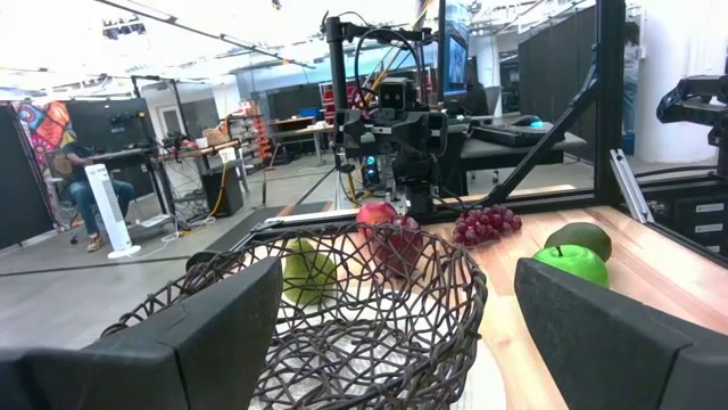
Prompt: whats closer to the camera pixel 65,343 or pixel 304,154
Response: Pixel 65,343.

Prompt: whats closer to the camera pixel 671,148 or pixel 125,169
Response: Pixel 671,148.

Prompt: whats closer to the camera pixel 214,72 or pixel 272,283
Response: Pixel 272,283.

